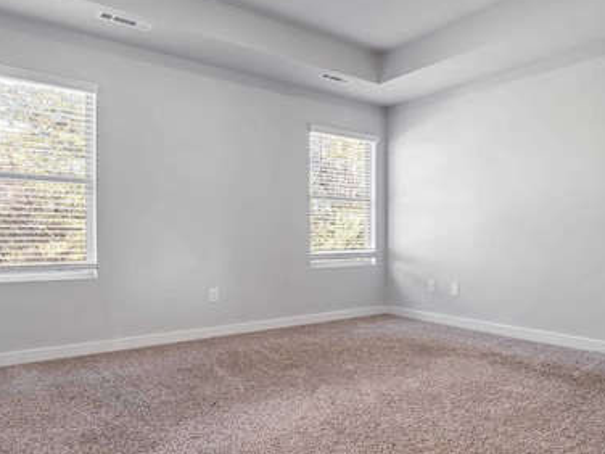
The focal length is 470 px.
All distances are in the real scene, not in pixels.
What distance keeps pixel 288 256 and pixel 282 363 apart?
154cm

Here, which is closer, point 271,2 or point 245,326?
point 271,2

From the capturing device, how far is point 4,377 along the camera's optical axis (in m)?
3.27

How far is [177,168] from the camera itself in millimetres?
4210

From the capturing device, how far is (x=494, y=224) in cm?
412

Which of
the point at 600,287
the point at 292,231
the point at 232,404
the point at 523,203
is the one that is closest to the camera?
the point at 232,404

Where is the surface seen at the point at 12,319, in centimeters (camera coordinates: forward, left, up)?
(360, 194, -65)

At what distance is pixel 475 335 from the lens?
13.1 feet

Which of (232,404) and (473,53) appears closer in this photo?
(232,404)

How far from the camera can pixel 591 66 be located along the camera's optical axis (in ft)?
11.0

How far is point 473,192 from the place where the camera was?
4.33 m

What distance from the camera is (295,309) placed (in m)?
4.79

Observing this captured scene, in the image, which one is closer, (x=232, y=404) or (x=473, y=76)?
(x=232, y=404)

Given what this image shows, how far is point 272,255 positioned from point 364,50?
83.6 inches

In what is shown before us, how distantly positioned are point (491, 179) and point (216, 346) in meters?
2.83

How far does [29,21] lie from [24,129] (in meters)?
0.74

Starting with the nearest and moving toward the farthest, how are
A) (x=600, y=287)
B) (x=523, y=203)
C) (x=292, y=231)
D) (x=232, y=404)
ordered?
(x=232, y=404), (x=600, y=287), (x=523, y=203), (x=292, y=231)

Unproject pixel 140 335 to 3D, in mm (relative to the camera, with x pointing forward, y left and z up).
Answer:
(4029, 1259, -884)

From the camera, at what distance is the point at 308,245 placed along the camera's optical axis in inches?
192

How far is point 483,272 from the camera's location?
4206 mm

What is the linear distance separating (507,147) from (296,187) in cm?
208

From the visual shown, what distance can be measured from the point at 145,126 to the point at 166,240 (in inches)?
36.8

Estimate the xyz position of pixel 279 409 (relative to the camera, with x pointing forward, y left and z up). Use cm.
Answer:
(244, 10, -94)
